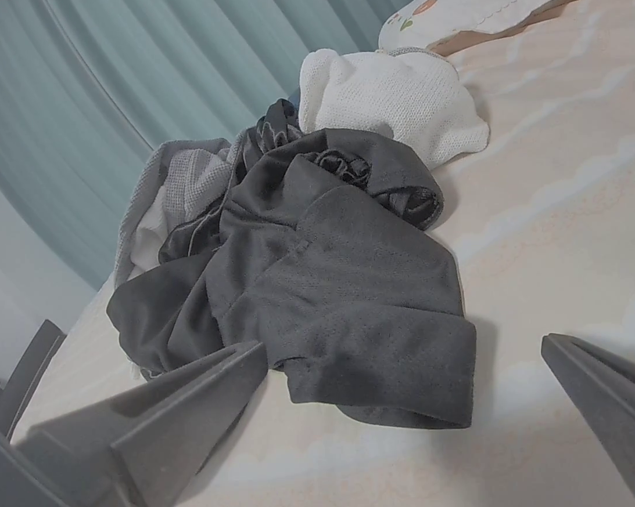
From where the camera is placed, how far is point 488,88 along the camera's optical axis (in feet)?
0.761

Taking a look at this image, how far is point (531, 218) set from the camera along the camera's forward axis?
126 millimetres

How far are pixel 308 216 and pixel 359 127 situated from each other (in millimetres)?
90

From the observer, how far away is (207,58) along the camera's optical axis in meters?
1.243

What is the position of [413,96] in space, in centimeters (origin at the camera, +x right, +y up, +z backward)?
(6.6, 11.3, -19.0)

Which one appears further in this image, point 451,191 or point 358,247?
point 451,191

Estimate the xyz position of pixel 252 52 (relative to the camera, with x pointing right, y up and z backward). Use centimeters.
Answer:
(-34.4, 89.2, -120.9)

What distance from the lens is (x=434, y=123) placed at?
0.631 ft

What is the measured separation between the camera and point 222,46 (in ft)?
3.936

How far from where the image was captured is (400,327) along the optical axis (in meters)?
0.118

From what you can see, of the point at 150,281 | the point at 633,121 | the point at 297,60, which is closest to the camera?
the point at 633,121

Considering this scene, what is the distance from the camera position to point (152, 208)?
285mm

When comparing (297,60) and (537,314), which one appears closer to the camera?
(537,314)

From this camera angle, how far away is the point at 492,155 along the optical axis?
17.6 centimetres

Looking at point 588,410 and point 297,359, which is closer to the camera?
point 588,410

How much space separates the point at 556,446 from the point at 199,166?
0.325 metres

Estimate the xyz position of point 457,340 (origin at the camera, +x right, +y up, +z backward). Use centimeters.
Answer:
(5.2, -3.5, -10.8)

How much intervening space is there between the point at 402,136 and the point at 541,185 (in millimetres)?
104

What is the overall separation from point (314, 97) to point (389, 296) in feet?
0.594

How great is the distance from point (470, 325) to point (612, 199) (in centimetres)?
9.1

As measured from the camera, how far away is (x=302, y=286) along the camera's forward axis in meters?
0.164

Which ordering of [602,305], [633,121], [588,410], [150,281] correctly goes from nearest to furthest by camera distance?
[588,410] → [602,305] → [633,121] → [150,281]

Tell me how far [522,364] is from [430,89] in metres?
0.190
